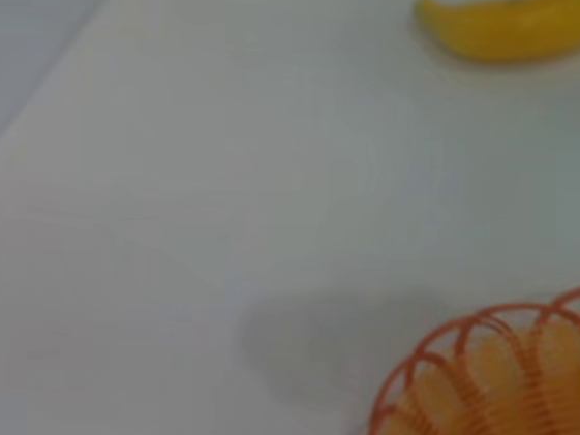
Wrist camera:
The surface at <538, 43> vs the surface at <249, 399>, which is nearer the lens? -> surface at <249, 399>
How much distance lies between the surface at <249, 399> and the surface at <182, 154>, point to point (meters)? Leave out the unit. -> 0.176
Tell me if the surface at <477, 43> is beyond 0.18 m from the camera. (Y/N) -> Y
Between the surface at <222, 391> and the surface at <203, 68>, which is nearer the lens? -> surface at <222, 391>
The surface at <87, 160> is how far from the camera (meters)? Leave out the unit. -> 0.428
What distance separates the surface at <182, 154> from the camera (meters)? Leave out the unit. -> 0.416
